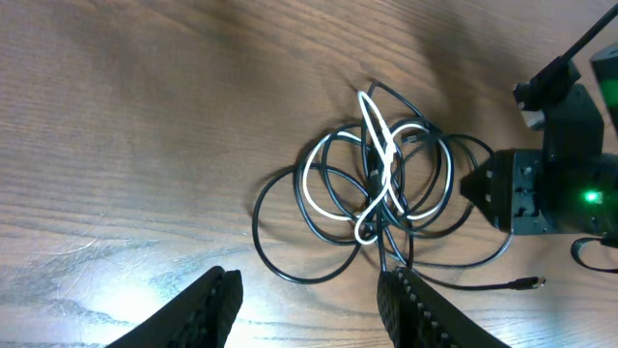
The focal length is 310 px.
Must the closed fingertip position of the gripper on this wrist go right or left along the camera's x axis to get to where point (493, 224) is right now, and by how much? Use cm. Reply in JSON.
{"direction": "right", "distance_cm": 14.3}

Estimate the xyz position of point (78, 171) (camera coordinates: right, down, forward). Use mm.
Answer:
(-178, -2, 238)

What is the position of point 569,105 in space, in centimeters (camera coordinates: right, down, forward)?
(19.4, -5.2, 23.4)

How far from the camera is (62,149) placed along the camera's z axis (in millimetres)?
235

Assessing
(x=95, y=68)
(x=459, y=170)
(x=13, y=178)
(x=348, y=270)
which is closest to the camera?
(x=13, y=178)

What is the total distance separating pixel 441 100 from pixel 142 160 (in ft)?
1.08

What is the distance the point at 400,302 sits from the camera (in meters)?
0.09

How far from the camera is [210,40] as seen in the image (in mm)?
280

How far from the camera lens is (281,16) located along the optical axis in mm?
306

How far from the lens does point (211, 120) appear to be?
27.6cm

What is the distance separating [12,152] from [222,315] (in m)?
0.24

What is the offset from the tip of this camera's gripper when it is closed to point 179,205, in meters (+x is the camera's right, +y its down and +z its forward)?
(-0.110, -0.008, 0.168)

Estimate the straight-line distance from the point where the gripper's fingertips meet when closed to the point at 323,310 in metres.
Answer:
0.23

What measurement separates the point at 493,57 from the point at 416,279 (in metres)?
0.44

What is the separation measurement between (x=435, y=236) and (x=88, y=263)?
0.34 meters

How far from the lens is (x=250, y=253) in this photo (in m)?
0.28

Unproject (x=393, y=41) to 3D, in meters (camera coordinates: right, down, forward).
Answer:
(0.093, -0.151, 0.354)

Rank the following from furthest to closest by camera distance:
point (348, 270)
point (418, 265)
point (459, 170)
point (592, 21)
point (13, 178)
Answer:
point (592, 21) → point (459, 170) → point (418, 265) → point (348, 270) → point (13, 178)

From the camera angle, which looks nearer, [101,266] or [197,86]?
[101,266]

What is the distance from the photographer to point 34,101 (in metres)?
0.23

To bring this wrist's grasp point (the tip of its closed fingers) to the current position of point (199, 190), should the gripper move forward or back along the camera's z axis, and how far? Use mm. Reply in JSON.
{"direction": "forward", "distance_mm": 174}

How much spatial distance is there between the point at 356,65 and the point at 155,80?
0.20 m

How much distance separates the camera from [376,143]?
325 millimetres

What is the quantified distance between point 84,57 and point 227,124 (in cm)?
11.9

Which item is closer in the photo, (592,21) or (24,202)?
(24,202)

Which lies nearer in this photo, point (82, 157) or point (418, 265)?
point (82, 157)

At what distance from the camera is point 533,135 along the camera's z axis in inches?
17.13
